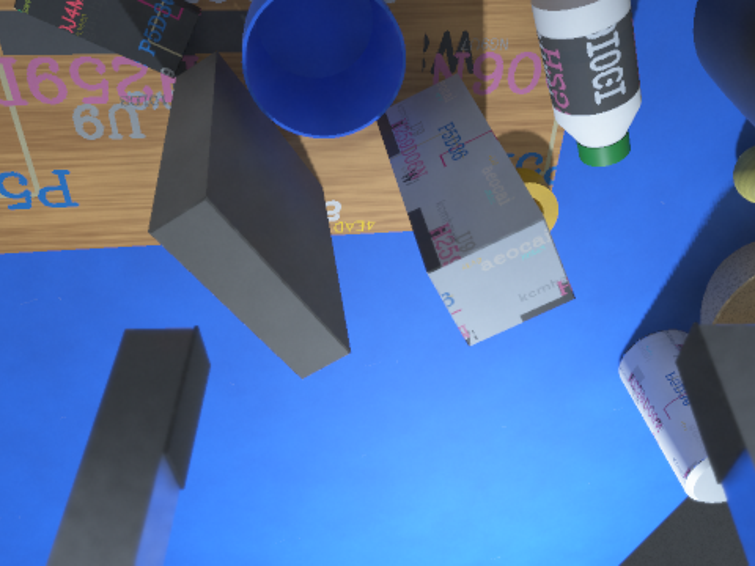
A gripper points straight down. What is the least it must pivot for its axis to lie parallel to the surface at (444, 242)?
approx. 0 degrees
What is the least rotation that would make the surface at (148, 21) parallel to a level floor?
approx. 0 degrees
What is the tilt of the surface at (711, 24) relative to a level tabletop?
approx. 83 degrees
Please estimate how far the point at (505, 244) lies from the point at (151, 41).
approx. 20.6 cm
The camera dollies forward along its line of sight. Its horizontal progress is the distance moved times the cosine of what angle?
approx. 51 degrees
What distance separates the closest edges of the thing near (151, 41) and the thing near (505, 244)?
approx. 10.7 cm
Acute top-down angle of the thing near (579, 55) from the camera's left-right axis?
approx. 70 degrees
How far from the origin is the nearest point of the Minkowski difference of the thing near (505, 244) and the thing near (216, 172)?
approx. 4.8 cm
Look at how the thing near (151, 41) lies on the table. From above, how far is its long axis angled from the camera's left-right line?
approx. 30 degrees
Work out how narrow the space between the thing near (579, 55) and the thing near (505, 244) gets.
approx. 4.0 cm
